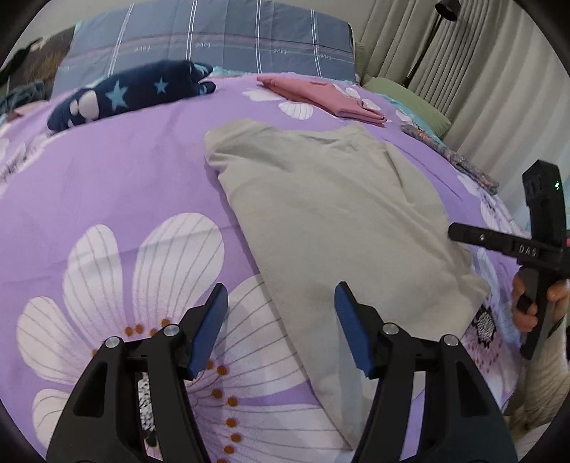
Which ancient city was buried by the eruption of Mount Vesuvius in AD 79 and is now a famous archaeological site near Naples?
Pompeii
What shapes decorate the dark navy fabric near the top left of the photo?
It is decorated with light blue stars.
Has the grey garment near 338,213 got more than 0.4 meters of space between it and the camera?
No
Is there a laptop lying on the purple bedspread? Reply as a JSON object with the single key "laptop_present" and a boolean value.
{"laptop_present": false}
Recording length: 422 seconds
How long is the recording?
422 seconds
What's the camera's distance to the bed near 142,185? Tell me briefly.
About 0.161 meters.
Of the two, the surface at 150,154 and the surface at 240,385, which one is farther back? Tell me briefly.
The surface at 150,154 is further.
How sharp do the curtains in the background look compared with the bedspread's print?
The curtains look softer and blurrier than the bedspread's print.
